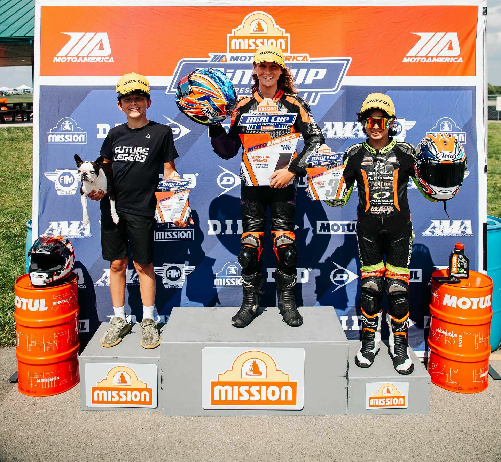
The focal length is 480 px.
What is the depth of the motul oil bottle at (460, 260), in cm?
380.7
